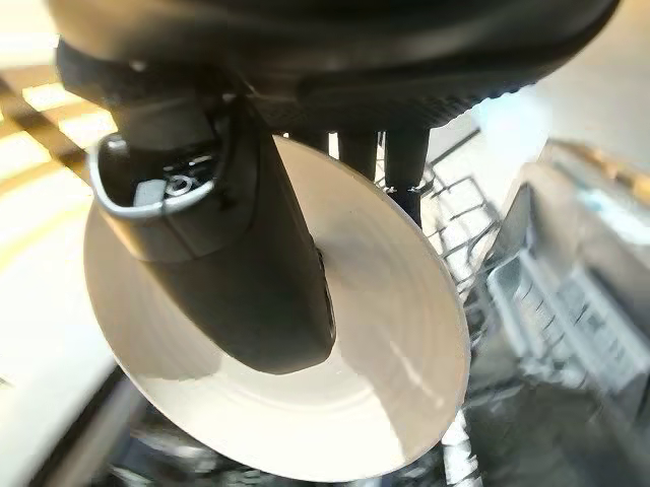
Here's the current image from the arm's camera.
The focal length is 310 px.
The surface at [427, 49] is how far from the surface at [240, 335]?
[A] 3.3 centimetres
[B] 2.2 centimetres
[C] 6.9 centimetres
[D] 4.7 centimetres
[C]
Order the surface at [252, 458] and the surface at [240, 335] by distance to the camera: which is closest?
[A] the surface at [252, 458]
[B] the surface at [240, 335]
[B]
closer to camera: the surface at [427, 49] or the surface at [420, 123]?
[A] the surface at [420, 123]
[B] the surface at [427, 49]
[B]
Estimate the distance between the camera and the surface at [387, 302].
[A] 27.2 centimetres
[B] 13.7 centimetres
[B]
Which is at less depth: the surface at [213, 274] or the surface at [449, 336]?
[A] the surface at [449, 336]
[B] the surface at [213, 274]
[B]
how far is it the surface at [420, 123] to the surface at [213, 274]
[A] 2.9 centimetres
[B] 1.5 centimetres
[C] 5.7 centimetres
[C]
